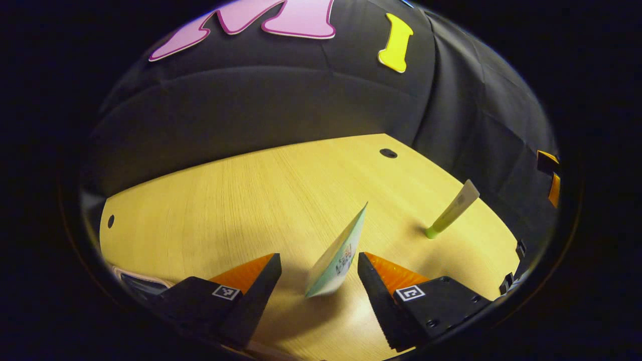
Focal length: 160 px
(1) Find the distance between the pale wooden table @ (261, 200) and the camera. [centimeters] Just the number.
Solution: 24.9
(2) Find the distance between pixel (276, 93) and the camera. [centimeters] Just the number.
Solution: 26.2
(3) Find the distance between pixel (209, 236) and the camera. [centimeters] Just the number.
Solution: 18.0
(4) Find the distance between pixel (284, 301) and the camera. [centimeters] Just the number.
Solution: 13.1
